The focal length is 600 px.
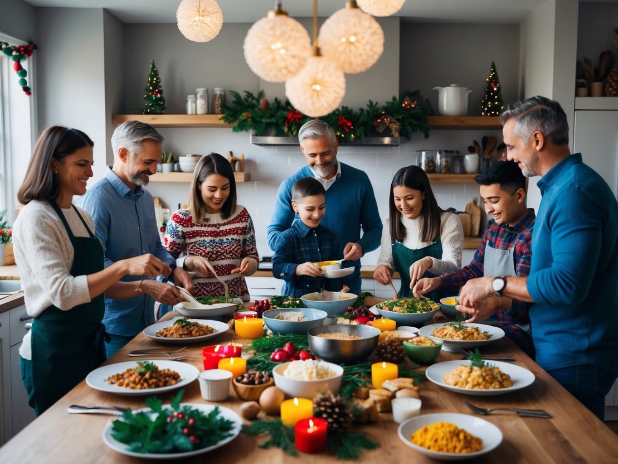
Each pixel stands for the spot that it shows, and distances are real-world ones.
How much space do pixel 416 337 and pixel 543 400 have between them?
0.48m

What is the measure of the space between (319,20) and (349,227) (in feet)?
7.79

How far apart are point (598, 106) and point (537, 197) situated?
78 cm

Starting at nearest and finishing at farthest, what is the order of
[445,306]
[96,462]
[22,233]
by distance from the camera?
[96,462] → [22,233] → [445,306]

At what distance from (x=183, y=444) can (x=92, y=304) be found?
3.50ft

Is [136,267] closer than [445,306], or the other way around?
[136,267]

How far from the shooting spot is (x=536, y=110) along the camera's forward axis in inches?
79.5

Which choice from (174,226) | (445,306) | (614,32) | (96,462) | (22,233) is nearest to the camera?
(96,462)

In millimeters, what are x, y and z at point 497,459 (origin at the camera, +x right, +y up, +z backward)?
(415, -500, -1318)

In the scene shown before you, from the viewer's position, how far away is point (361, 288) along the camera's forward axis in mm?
4863

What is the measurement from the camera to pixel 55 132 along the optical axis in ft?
6.79

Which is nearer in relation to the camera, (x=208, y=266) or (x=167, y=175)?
(x=208, y=266)

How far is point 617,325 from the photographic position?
1.99 m

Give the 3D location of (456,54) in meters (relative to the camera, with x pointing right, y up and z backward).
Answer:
(1.30, 1.57, -5.28)

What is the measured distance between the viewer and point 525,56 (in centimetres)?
510

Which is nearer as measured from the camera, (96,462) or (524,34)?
(96,462)

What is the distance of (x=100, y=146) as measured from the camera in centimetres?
491

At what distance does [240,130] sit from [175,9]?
42.6 inches

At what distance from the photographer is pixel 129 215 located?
110 inches

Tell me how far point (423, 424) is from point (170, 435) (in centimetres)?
59

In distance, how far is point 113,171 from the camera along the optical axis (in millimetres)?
2784

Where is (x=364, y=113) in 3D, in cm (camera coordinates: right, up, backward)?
(45, 96, -484)

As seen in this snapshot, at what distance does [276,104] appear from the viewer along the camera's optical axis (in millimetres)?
4882
